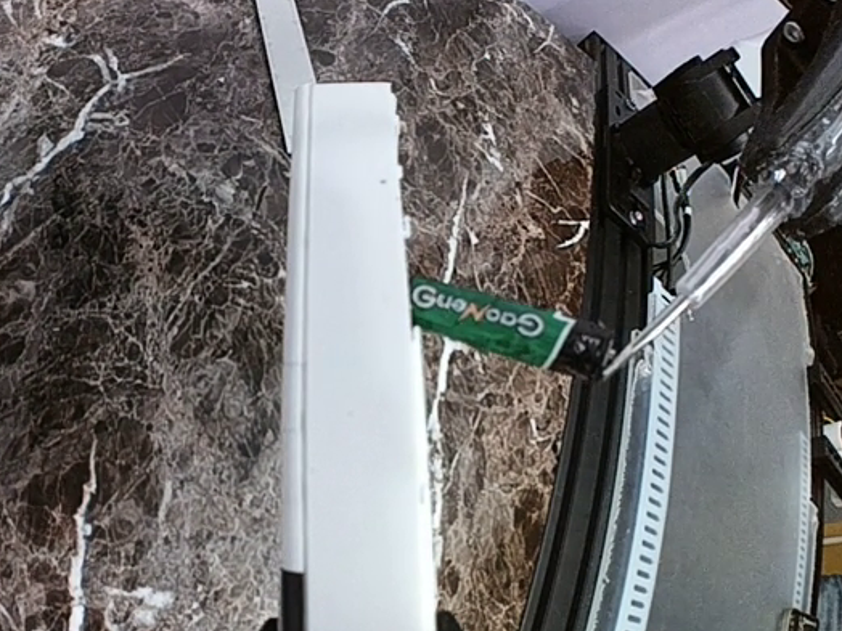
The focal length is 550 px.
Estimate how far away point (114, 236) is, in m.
0.235
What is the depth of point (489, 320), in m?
0.093
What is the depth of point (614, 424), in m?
0.353
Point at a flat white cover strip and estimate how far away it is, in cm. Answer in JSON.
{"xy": [278, 32], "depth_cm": 31.3}
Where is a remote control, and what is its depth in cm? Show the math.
Location: (354, 358)
Endpoints: (284, 403), (425, 402)
Apparent size = √((425 - 284)² + (403 - 402)²) = 141 px
True size ≈ 2.3 cm
Distance from the camera = focal length · true size / apparent size = 550 · 2.3 / 141 = 9.0 cm
